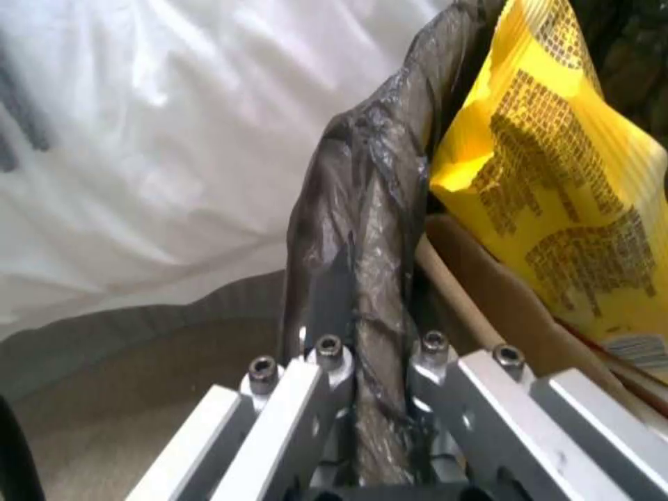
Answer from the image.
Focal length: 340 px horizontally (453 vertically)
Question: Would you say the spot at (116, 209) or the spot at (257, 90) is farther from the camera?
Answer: The spot at (116, 209).

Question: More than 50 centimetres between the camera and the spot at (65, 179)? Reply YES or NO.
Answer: NO.

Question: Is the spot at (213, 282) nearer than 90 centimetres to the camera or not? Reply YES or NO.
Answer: YES.

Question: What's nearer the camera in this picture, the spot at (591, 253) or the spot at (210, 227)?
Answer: The spot at (591, 253).

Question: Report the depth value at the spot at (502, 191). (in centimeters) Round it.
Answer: Roughly 12 centimetres.

